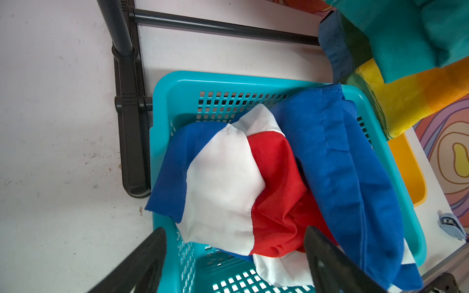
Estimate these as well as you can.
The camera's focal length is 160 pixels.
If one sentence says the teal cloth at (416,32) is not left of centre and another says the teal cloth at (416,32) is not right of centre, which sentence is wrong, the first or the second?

the second

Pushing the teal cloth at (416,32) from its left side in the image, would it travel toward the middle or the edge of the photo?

the edge

